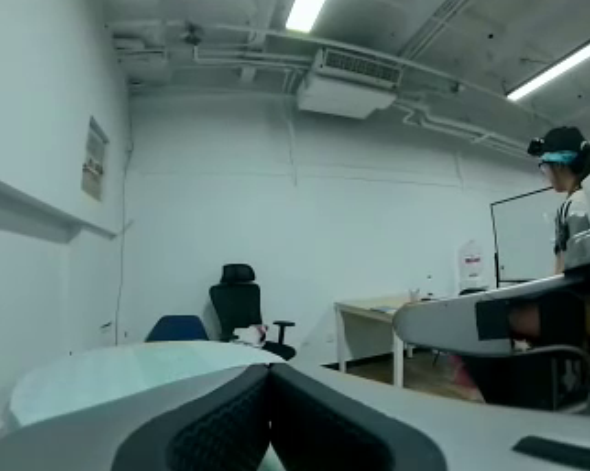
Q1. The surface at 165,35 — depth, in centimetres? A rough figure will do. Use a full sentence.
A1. From the viewpoint of this photo, the surface at 165,35 is 175 centimetres away.

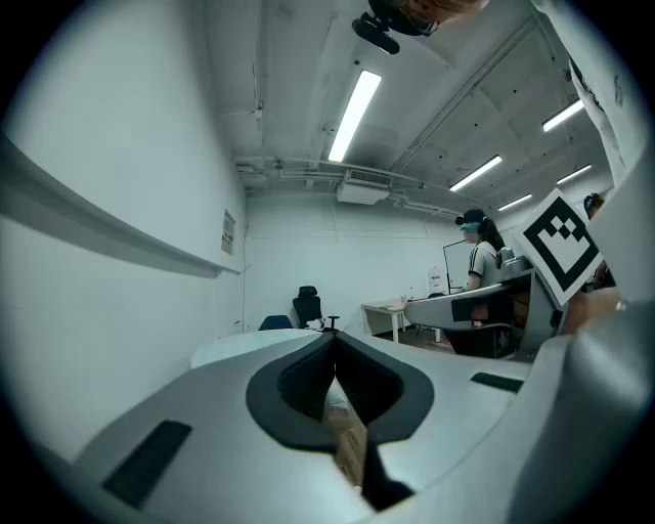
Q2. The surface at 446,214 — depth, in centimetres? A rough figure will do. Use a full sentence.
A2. From the viewpoint of this photo, the surface at 446,214 is 355 centimetres away.

